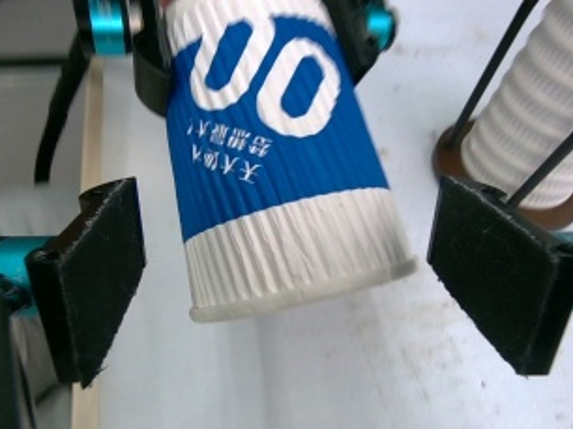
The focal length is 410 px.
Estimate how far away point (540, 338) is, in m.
0.07
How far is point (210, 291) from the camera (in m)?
0.11
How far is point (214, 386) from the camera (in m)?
0.21
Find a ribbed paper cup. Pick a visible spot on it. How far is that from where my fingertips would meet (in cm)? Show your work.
Where the fingertips would meet: pixel (286, 247), depth: about 11.2 cm
Ribbed paper cup: pixel (294, 238), depth: about 10.0 cm
Forward = object depth - fingertip depth = 10.0 - 11.2 = -1.2 cm
Right of the fingertips: about 0.1 cm
Down from the fingertips: about -0.3 cm
Straight-line distance = sqrt(forward^2 + right^2 + down^2) = sqrt((-1.2)^2 + 0.1^2 + (-0.3)^2) = 1.2 cm
